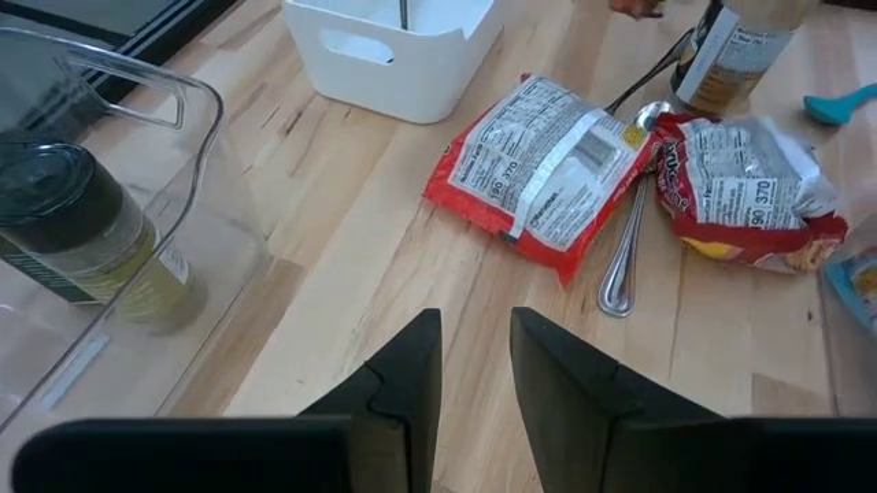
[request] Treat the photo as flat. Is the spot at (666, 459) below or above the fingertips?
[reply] Below
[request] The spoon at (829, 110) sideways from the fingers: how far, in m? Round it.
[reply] Right: 0.30 meters
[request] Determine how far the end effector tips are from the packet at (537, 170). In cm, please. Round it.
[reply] 18 centimeters
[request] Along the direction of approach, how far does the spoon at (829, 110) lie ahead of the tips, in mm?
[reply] 271 millimeters
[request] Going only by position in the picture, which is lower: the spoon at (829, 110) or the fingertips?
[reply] The fingertips
